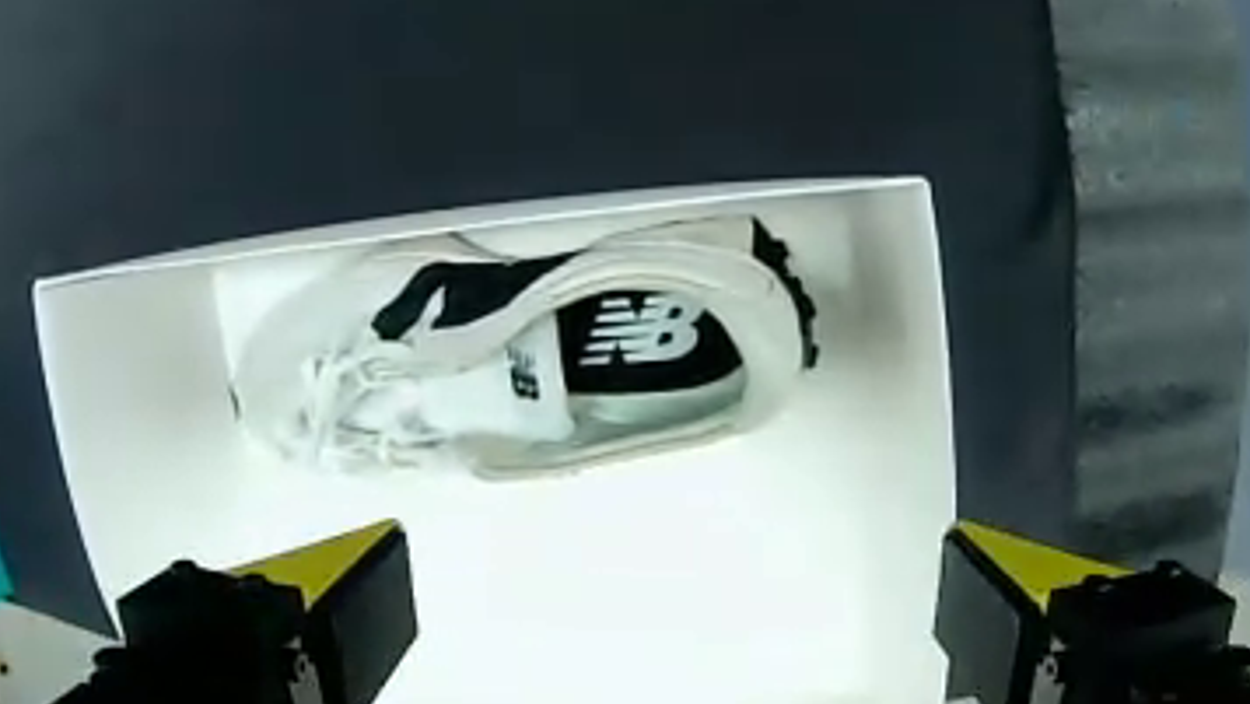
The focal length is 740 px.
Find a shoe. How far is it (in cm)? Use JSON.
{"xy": [449, 352], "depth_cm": 29.0}
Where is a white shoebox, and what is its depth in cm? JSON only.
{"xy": [667, 677], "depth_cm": 37.9}
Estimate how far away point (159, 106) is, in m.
0.38
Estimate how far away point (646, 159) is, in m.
0.36
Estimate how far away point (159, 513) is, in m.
0.31
